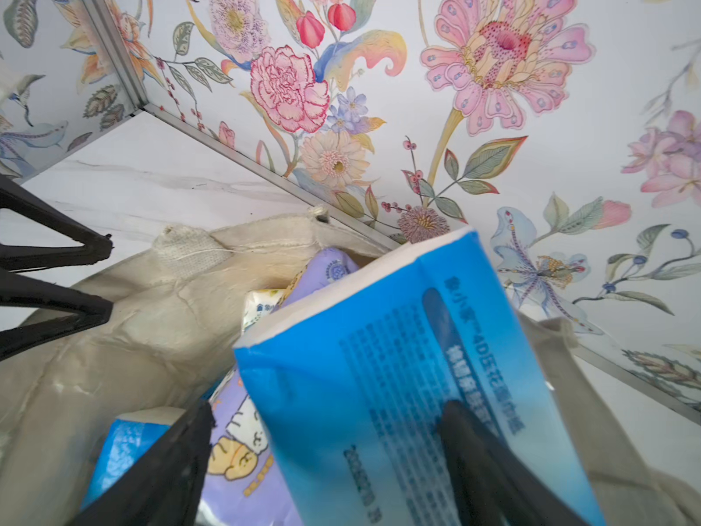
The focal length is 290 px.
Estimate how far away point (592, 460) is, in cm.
13.5
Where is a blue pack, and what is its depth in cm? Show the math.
Position in the image: (369, 365)
Opposite edges: (283, 479), (540, 370)
Size in pixels = √((540 - 283)² + (479 - 370)²) = 279 px
Actual size ≈ 8.2 cm
Depth = focal length · actual size / size in pixels = 290 · 8.2 / 279 = 8.5 cm
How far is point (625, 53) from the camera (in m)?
0.25
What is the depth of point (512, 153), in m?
0.35
